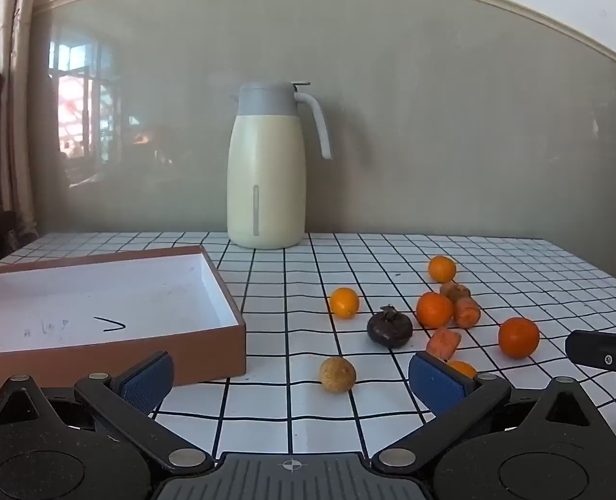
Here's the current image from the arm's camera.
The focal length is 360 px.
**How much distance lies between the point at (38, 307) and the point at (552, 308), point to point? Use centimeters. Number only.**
65.7

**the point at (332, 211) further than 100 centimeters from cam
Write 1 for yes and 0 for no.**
0

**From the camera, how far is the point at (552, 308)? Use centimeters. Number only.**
40.0

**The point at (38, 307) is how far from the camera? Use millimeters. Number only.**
337

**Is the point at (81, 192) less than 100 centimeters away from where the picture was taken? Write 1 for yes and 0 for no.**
1

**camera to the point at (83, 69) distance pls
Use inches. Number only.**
23.4

